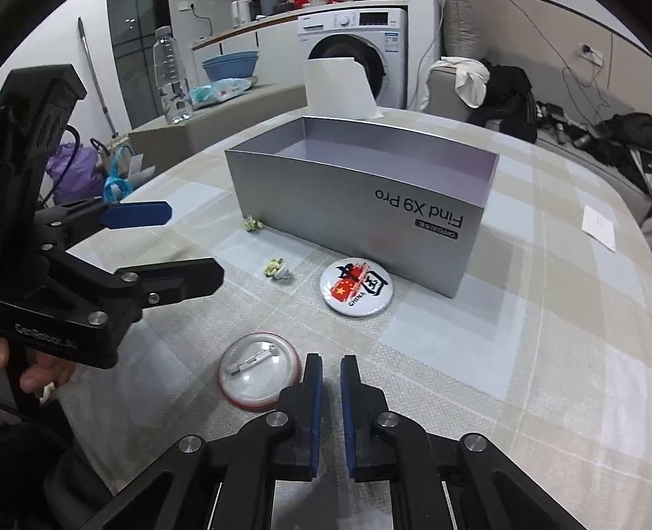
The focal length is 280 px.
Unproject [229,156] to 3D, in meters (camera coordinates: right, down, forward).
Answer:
(-0.073, -0.083, 0.196)

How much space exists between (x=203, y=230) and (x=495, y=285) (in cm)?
23.1

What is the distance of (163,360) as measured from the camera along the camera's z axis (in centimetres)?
13.7

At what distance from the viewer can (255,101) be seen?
0.515 m

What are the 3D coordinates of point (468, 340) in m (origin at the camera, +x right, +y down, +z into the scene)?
(0.077, 0.040, 0.135)

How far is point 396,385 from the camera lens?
12.2cm

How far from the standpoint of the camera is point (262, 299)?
0.167 meters

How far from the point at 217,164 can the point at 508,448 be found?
0.408m

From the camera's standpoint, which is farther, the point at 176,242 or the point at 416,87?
the point at 416,87

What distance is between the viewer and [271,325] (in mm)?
152

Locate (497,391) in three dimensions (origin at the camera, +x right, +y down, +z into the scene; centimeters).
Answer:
(8.6, 6.1, 11.1)

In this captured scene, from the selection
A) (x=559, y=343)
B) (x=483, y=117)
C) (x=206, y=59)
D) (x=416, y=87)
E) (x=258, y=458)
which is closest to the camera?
(x=258, y=458)

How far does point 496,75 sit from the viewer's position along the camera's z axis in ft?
2.870

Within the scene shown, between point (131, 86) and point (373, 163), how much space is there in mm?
2327

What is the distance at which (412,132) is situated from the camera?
0.199m

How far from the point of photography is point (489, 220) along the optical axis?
0.705ft

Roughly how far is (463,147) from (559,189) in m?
0.226

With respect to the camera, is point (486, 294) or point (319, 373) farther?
point (486, 294)

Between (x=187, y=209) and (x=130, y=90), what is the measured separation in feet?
7.255

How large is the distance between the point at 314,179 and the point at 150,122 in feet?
2.284

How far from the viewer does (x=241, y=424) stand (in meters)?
0.111

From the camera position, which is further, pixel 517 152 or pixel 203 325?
pixel 517 152

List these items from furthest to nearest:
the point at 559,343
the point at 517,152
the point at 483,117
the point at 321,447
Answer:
the point at 483,117, the point at 517,152, the point at 559,343, the point at 321,447
